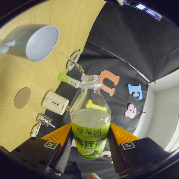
<question>Compute the depth of the green-and-white tube at x=68, y=80 in camera coordinates.
1: 54.4cm
2: 34.1cm</question>
<answer>1</answer>
<question>Check if the spot at pixel x=114, y=54 is closer to camera than the small cream-coloured box at x=55, y=102.
1: Yes
2: No</question>
<answer>2</answer>
<question>Okay, the spot at pixel x=112, y=79 versus the spot at pixel x=143, y=92: which one's closer to the camera?
1: the spot at pixel x=143, y=92
2: the spot at pixel x=112, y=79</question>
<answer>2</answer>
<question>Camera-to-spot at pixel x=152, y=96 range?
1: 304.0cm
2: 141.7cm</question>
<answer>2</answer>
<question>Is distance camera to the spot at pixel x=112, y=96 smaller than 60cm?
1: Yes
2: No</question>
<answer>2</answer>
<question>Estimate how far from the lens the spot at pixel x=127, y=113 is.
1: 59.1cm
2: 19.5cm
3: 102.9cm
4: 34.0cm</question>
<answer>3</answer>
<question>In this image, is the spot at pixel x=136, y=63 over 200cm away from the camera?
1: Yes
2: No</question>
<answer>2</answer>
